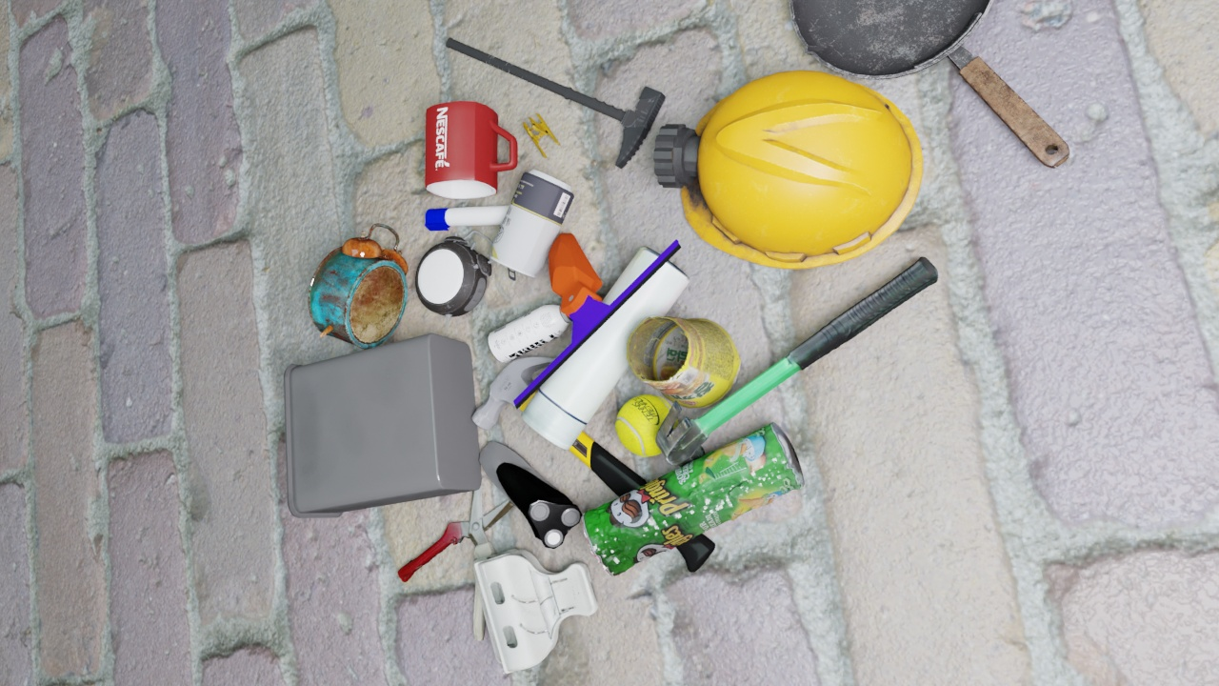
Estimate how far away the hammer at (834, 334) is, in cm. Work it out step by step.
Edges: (662, 451), (926, 258)
True size across the view ≈ 32.3 cm
Size in the image = sqrt((926 - 662)^2 + (451 - 258)^2) = 327 px
Focal length ≈ 870 px
Distance from the camera = focal length * true size / size in the image = 870 * 32.3 / 327 = 85.9 cm
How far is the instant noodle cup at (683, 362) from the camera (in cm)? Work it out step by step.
Edges: (627, 360), (740, 360)
True size across the view ≈ 11.7 cm
Size in the image = 740 - 627 = 113 px
Distance from the camera = focal length * true size / size in the image = 870 * 11.7 / 113 = 90.1 cm
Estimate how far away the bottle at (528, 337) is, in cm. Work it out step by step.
Edges: (491, 353), (563, 315)
True size across the view ≈ 9.5 cm
Size in the image = sqrt((563 - 491)^2 + (353 - 315)^2) = 81 px
Distance from the camera = focal length * true size / size in the image = 870 * 9.5 / 81 = 102.0 cm
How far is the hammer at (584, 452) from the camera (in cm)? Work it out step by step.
Edges: (489, 391), (714, 546)
True size across the view ≈ 30.5 cm
Size in the image = sqrt((714 - 489)^2 + (546 - 391)^2) = 273 px
Distance from the camera = focal length * true size / size in the image = 870 * 30.5 / 273 = 97.2 cm
